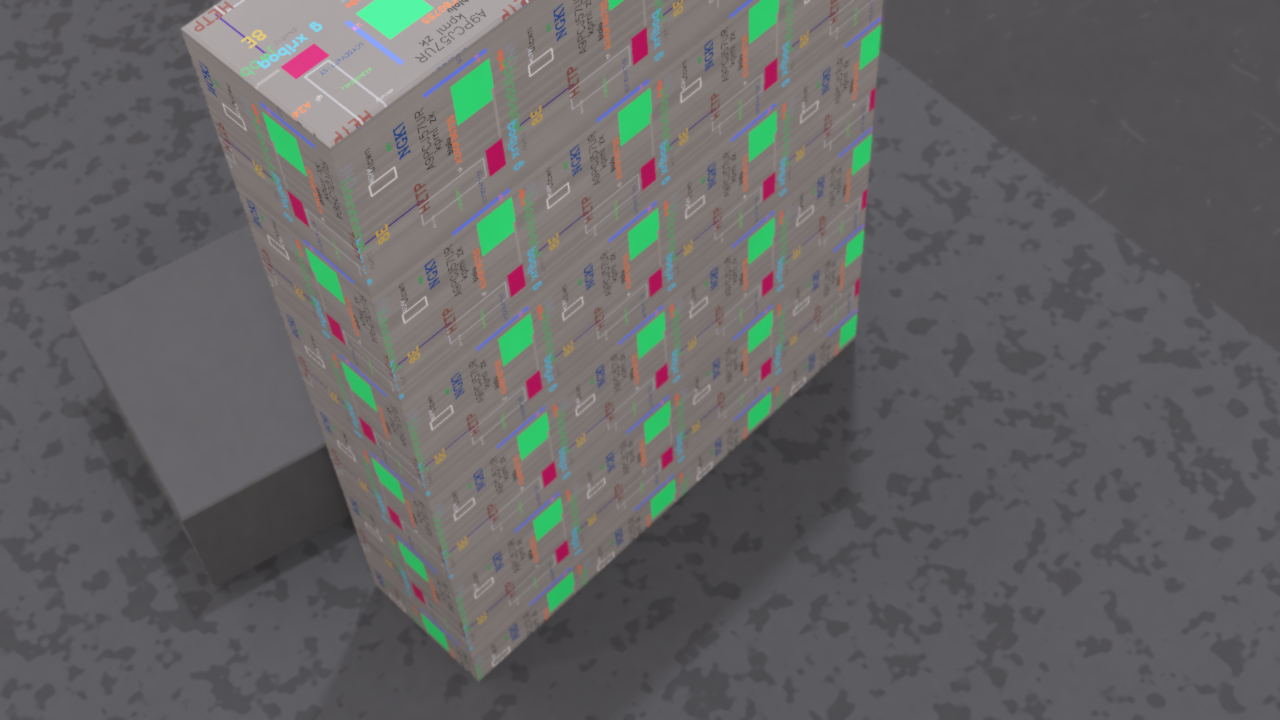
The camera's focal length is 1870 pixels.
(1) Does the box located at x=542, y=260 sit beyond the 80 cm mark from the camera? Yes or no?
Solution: No.
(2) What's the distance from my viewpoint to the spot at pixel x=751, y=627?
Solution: Roughly 66.8 cm.
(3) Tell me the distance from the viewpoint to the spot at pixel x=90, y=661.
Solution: Roughly 67.3 cm.
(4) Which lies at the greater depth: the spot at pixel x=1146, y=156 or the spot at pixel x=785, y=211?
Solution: The spot at pixel x=1146, y=156.
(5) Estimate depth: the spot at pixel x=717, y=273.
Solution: Roughly 61.1 cm.
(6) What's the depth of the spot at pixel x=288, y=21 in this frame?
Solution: Roughly 44.8 cm.
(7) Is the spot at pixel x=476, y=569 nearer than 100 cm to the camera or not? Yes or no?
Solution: Yes.
